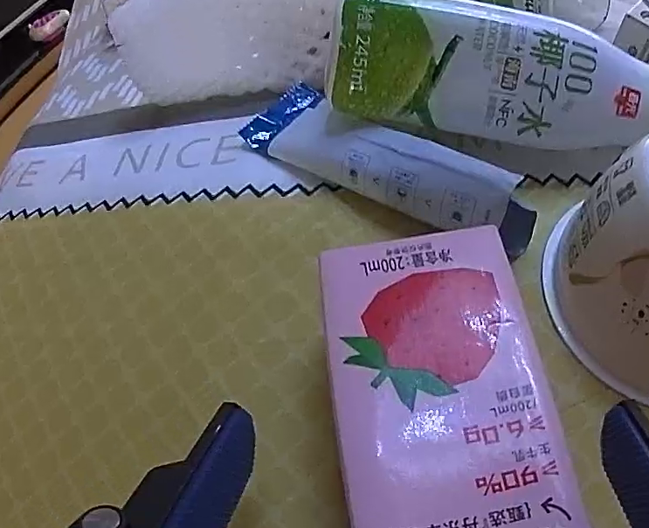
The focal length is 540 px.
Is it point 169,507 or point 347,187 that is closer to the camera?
point 169,507

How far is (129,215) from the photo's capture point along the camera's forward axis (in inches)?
8.84

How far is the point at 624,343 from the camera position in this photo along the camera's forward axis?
0.135 metres

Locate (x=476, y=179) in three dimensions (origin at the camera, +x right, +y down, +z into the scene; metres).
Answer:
(0.052, -0.030, 0.181)

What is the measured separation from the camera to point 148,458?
0.155 meters

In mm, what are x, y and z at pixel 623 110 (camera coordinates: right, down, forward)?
(113, -61, 180)

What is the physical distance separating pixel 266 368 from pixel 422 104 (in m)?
0.119

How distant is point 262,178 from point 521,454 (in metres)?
0.154

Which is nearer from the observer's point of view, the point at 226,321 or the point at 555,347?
the point at 555,347

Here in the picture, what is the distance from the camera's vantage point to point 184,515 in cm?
8.1

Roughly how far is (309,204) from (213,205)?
0.135ft

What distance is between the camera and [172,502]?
8.2 cm

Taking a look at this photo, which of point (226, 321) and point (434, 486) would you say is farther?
point (226, 321)

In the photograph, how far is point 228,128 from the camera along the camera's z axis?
0.823 ft

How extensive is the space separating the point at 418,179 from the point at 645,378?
104mm

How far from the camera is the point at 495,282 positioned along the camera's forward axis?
13.8 centimetres

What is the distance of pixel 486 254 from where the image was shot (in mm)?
143

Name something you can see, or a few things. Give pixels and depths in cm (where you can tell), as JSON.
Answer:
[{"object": "pink strawberry milk carton", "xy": [469, 478], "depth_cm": 10.8}, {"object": "green coconut water bottle", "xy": [504, 76]}, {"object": "yellow tablecloth", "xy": [120, 330], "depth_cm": 18.7}]
